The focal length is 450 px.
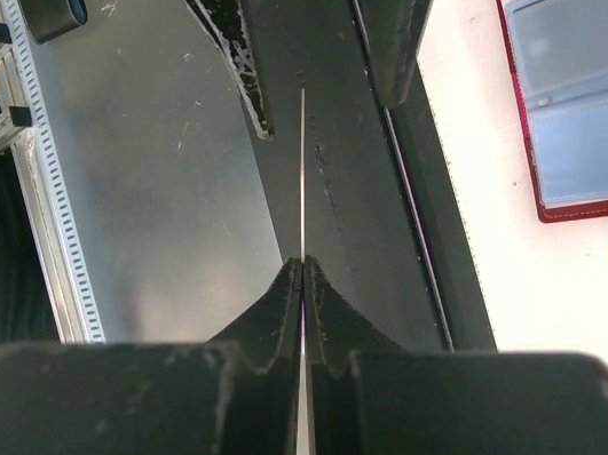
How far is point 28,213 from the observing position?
26.43 inches

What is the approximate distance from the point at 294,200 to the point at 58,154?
392 millimetres

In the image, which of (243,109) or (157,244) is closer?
(243,109)

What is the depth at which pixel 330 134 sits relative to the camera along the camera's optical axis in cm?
36.9

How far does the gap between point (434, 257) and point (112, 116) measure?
0.406m

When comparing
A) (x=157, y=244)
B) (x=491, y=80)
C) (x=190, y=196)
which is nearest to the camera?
(x=491, y=80)

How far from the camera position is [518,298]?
12.22 inches

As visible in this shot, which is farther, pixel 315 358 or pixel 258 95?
pixel 258 95

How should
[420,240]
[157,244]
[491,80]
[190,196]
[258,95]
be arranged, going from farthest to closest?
[157,244]
[190,196]
[420,240]
[491,80]
[258,95]

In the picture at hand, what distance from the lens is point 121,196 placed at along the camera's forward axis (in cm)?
53.9

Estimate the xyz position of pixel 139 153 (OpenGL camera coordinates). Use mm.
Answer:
(-189, 85, -509)

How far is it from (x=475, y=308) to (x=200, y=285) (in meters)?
0.283

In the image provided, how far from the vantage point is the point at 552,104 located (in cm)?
27.3

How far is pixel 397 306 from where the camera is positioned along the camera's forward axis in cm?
35.9

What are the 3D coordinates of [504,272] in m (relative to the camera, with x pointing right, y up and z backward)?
(0.141, -0.032, -0.313)

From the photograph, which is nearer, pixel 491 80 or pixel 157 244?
pixel 491 80

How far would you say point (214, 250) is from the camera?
464 millimetres

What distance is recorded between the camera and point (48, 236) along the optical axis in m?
0.649

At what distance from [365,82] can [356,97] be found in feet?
0.044

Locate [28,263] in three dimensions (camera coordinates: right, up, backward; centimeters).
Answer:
(-45.1, -5.9, -72.9)

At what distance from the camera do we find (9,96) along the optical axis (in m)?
0.638

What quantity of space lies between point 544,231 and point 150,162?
0.398 m

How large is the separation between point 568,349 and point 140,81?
0.473 metres
